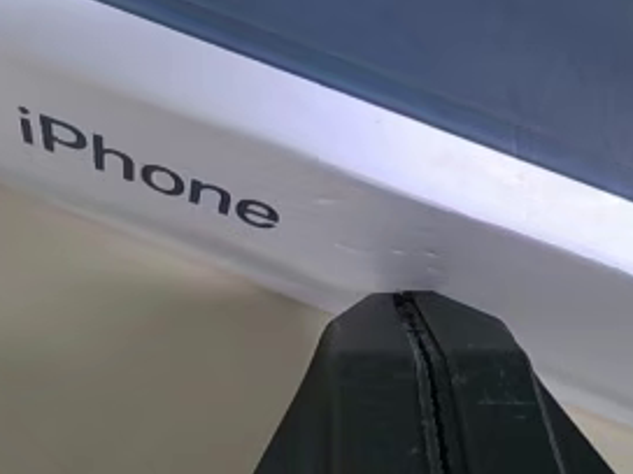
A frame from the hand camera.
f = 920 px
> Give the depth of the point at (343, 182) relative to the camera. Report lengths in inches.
Close to 3.4 in.
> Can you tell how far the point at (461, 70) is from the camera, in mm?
Its depth is about 93 mm.
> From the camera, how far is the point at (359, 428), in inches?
It's roughly 2.7 in from the lens.
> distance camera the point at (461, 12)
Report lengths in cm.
I'd estimate 9.7 cm.
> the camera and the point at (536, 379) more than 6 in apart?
no
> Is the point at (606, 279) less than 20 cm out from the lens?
yes
